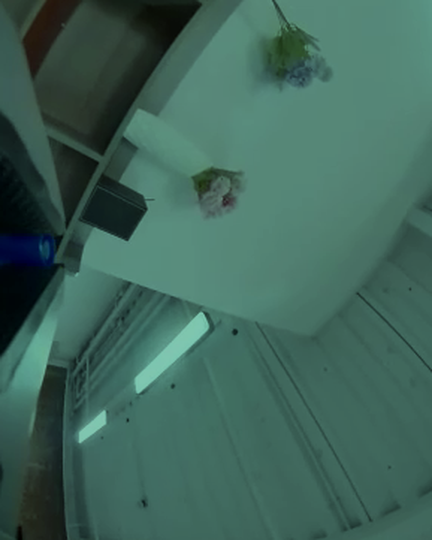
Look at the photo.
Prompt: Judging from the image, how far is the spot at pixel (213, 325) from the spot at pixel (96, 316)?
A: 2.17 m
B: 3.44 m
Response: B

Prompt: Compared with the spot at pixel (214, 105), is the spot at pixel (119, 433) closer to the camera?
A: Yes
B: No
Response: B

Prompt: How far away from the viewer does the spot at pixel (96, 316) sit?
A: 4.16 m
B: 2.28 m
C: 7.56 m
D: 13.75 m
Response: A

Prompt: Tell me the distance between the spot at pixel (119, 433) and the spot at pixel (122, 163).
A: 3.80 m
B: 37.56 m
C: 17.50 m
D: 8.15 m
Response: A

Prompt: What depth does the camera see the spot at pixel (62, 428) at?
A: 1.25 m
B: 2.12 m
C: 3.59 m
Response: C

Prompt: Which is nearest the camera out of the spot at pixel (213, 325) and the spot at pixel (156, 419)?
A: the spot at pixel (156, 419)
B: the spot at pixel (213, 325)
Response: B

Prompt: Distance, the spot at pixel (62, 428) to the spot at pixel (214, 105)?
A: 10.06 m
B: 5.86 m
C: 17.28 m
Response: B

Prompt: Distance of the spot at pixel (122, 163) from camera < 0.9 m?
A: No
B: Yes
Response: B

